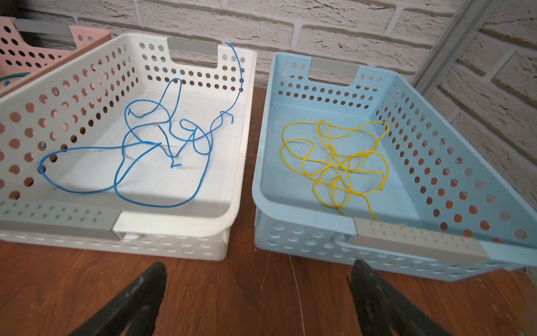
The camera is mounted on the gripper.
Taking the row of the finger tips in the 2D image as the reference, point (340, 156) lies above it.
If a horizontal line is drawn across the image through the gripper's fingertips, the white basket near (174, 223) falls above it.
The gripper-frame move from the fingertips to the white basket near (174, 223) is 4.7 cm left, 1.6 cm up and 1.5 cm forward.
